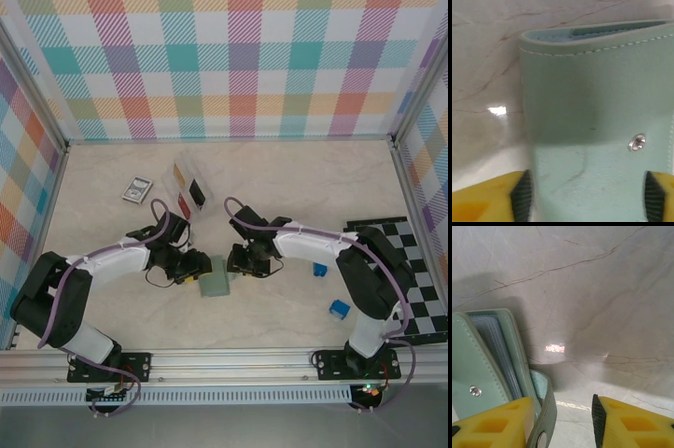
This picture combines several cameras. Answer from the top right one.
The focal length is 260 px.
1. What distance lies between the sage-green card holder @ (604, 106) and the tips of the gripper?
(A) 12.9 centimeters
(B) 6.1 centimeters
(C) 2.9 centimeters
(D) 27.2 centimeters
(C)
